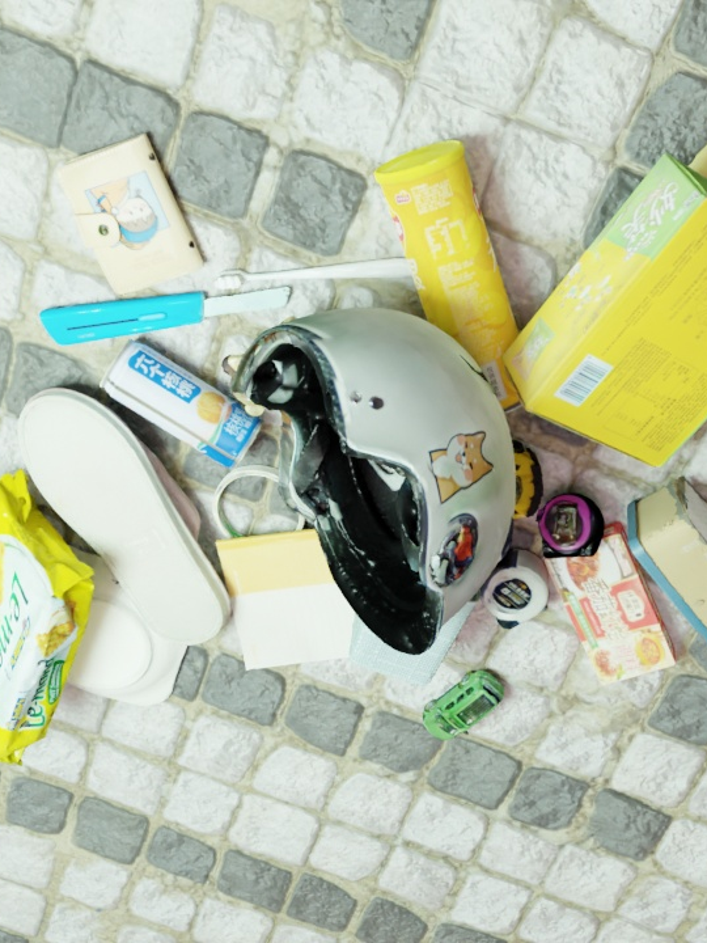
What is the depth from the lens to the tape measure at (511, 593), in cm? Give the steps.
Edges: (512, 549), (512, 628)
Actual span across the line of sight ≈ 7.3 cm
Span in the image = 628 − 549 = 79 px
Focal length ≈ 1200 px
Depth = focal length × actual span / span in the image = 1200 × 7.3 / 79 = 110.9 cm
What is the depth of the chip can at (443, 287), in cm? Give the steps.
Edges: (426, 144), (506, 408)
Actual span across the line of sight ≈ 21.9 cm
Span in the image = √((506 − 426)² + (408 − 144)²) = 276 px
Depth = focal length × actual span / span in the image = 1200 × 21.9 / 276 = 95.2 cm
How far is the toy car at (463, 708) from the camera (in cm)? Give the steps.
Edges: (428, 732), (499, 675)
Actual span across the line of sight ≈ 8.8 cm
Span in the image = √((499 − 428)² + (732 − 675)²) = 91 px
Depth = focal length × actual span / span in the image = 1200 × 8.8 / 91 = 116.0 cm
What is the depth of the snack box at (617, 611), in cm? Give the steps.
Edges: (606, 526), (665, 668)
Actual span across the line of sight ≈ 14.2 cm
Span in the image = √((665 − 606)² + (668 − 526)²) = 154 px
Depth = focal length × actual span / span in the image = 1200 × 14.2 / 154 = 110.6 cm
